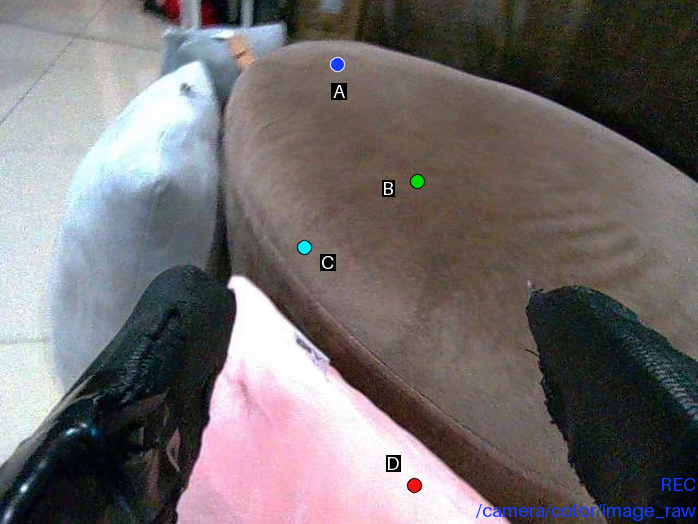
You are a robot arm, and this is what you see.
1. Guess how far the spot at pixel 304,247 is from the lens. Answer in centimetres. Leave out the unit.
29.9
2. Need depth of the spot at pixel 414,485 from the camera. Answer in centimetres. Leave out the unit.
20.2
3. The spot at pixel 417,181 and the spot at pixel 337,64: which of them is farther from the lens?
spot at pixel 337,64
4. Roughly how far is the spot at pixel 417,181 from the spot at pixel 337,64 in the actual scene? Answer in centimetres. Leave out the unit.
23.2
